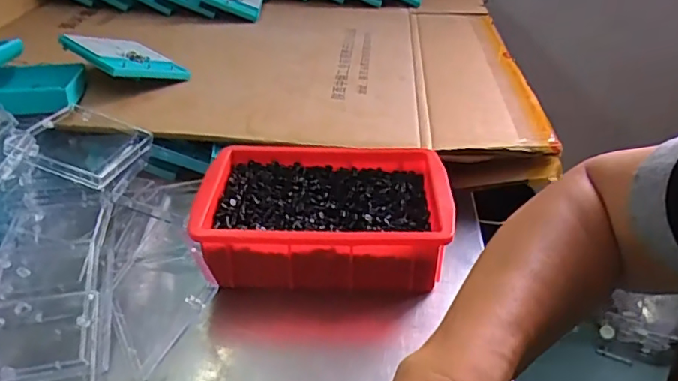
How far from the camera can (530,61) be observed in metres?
1.327

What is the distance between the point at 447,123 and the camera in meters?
0.569

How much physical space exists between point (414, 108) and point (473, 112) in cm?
6.2

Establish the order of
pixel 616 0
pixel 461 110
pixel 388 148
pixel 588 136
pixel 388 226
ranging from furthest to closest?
1. pixel 588 136
2. pixel 616 0
3. pixel 461 110
4. pixel 388 148
5. pixel 388 226

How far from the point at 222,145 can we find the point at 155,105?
0.303ft

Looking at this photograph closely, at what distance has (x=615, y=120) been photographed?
4.885 ft

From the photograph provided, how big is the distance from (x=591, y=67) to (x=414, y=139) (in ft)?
3.434

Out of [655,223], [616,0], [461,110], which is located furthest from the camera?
[616,0]

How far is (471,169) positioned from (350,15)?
43.2cm

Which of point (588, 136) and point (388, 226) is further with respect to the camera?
point (588, 136)

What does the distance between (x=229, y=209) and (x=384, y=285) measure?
141 millimetres

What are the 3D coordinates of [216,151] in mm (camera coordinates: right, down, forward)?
(-119, -38, 534)

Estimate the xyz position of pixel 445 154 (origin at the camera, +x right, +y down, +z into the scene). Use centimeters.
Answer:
(10.1, -3.4, 52.2)

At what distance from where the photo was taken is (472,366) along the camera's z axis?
10.22 inches

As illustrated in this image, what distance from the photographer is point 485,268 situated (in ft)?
1.074

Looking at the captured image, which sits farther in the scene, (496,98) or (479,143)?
(496,98)

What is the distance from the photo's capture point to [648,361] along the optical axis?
1282 mm

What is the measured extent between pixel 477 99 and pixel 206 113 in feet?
0.953

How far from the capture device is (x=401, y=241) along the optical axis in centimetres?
40.4

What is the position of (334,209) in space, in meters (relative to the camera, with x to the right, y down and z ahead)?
(-0.004, 0.017, 0.479)

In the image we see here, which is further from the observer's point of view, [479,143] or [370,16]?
[370,16]

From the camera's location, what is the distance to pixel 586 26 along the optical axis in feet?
4.274

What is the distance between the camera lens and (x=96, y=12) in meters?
0.806
